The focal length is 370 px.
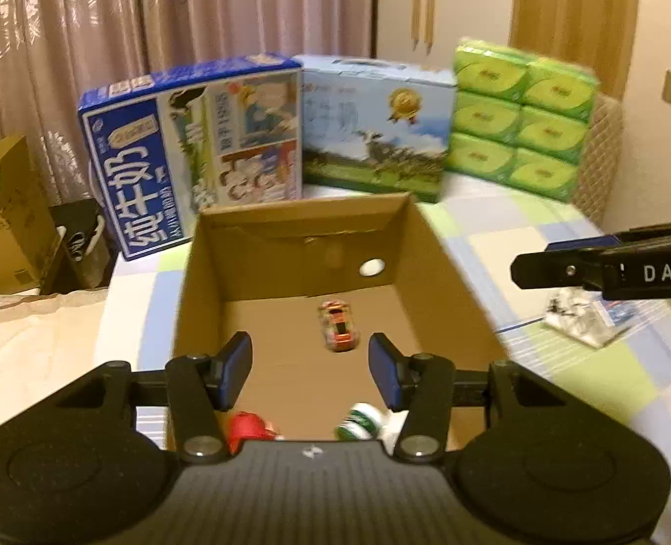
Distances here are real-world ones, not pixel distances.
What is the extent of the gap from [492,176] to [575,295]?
0.966 feet

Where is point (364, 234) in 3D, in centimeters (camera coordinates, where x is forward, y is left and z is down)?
(37.7, -3.0, -3.9)

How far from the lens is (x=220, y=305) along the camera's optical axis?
1.273 feet

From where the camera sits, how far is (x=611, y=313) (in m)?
0.358

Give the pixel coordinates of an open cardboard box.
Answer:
(203, 283)

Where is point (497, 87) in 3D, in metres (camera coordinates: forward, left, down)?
(0.526, -0.279, -0.306)

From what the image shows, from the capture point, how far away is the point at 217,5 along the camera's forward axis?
1046 millimetres

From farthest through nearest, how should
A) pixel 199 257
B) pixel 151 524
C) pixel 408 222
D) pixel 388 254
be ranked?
pixel 388 254
pixel 408 222
pixel 199 257
pixel 151 524

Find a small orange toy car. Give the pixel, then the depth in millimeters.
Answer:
(339, 325), 374 millimeters

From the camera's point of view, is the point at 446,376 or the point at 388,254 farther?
the point at 388,254

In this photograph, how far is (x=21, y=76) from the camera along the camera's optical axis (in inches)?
35.66

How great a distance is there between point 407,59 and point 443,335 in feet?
3.466

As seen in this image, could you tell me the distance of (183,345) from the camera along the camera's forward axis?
233 millimetres

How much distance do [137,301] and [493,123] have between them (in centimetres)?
62.1

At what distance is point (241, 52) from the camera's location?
1.176 metres

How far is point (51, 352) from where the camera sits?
2.035 ft

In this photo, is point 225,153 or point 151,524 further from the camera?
point 225,153

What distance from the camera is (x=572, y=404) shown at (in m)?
0.068

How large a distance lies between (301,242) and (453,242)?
0.822ft
